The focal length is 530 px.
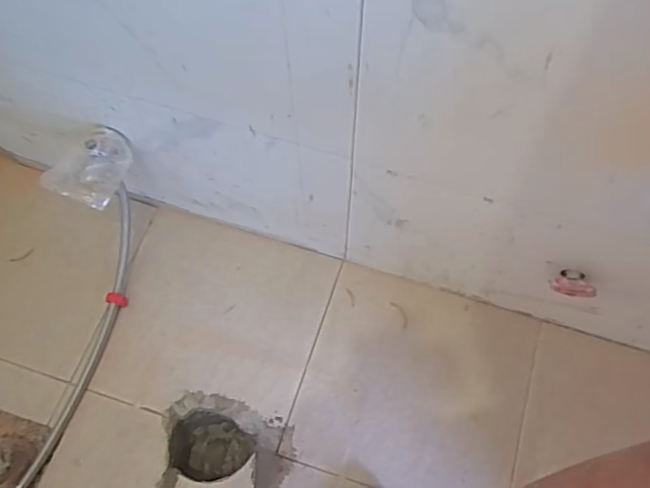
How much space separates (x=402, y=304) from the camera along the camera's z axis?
0.760m

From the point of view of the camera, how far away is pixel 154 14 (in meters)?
0.449

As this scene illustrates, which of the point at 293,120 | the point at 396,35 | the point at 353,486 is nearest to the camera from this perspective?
the point at 396,35

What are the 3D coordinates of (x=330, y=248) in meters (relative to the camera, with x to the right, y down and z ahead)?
(0.008, 0.007, 0.754)

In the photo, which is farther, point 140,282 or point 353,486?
point 140,282

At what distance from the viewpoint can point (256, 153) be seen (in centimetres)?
58.7

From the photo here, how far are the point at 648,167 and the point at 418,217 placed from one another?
0.803 ft

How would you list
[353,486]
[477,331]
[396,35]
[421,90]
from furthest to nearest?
1. [477,331]
2. [353,486]
3. [421,90]
4. [396,35]

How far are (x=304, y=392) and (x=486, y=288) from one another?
28.6cm

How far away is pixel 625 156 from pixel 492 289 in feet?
1.062

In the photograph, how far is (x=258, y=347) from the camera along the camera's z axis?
743mm

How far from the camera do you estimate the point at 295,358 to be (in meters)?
0.736

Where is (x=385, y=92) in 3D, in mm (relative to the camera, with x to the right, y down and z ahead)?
(49, -122, 433)

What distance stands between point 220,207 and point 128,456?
351 millimetres

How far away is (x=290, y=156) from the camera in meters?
0.576

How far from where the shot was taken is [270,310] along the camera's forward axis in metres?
0.763

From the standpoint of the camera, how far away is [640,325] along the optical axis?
0.656 meters

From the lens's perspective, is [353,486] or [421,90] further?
[353,486]

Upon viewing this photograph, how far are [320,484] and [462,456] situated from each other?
0.192 m

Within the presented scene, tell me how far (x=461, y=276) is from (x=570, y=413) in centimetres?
24.3

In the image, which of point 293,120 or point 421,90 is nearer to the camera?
point 421,90

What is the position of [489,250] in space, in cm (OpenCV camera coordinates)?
(19.3, 0.8, 61.6)

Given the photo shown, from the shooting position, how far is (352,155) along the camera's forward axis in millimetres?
534
